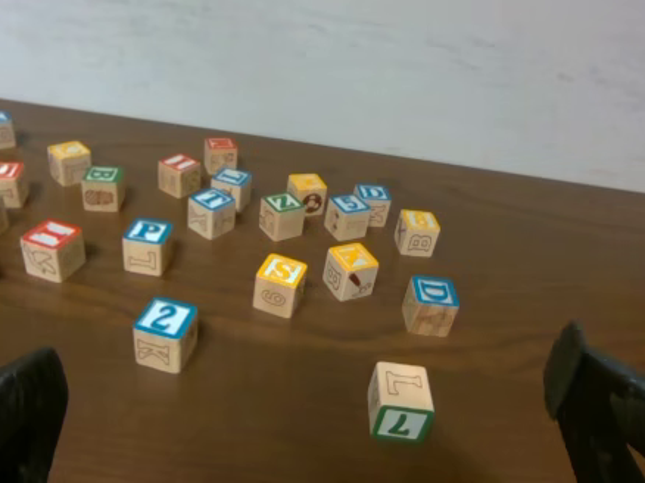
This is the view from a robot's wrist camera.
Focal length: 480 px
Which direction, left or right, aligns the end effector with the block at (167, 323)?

left

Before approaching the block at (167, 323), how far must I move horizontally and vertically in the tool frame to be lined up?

8 cm left and 10 cm down

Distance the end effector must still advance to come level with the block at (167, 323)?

16 cm

